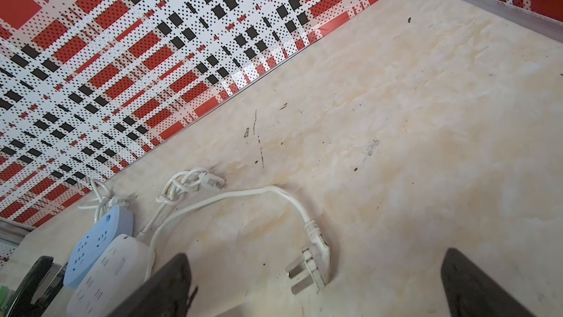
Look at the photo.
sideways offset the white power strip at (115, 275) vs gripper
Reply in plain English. For the fingers to line up with the white power strip at (115, 275), the hand should shift 243mm left.
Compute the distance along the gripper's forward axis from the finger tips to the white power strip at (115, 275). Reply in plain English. Looking down the gripper's axis, the fingertips are behind the white power strip at (115, 275) by 142mm.
